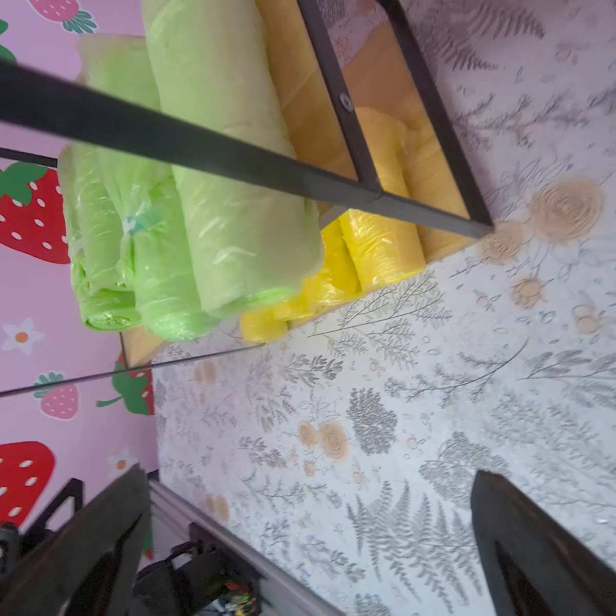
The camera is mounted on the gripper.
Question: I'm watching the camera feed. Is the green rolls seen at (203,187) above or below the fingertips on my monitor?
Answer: Above

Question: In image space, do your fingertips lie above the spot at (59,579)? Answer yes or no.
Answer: Yes

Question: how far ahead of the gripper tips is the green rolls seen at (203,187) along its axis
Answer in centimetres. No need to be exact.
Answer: 6 cm

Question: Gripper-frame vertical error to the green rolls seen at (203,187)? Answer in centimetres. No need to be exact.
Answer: Up 7 cm

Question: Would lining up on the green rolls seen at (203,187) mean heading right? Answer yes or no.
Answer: No

